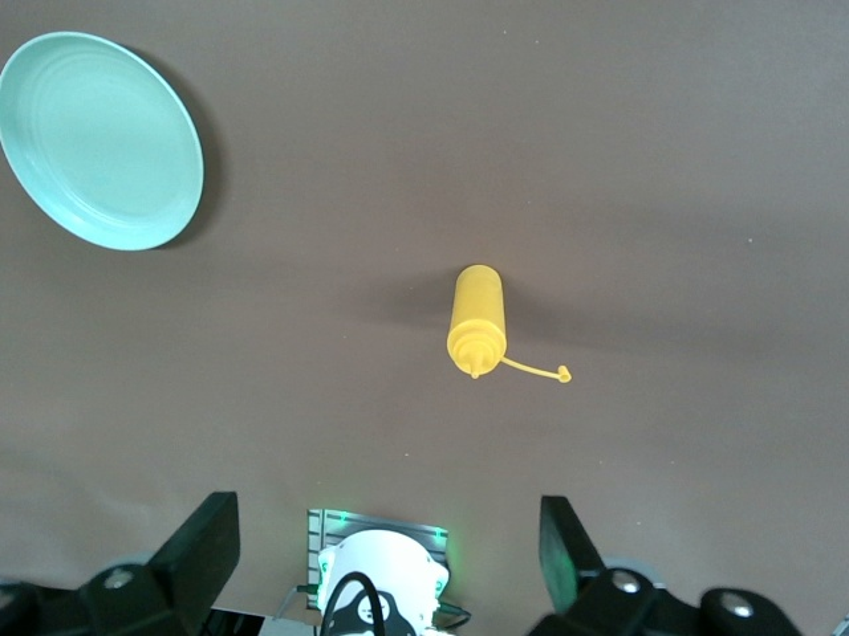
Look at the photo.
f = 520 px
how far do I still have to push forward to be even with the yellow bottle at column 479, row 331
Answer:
Approx. 24.8 cm
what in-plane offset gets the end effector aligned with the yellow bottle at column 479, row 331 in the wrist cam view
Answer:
Right by 5.4 cm, then up by 2.2 cm
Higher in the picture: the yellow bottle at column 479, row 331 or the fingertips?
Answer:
The yellow bottle at column 479, row 331
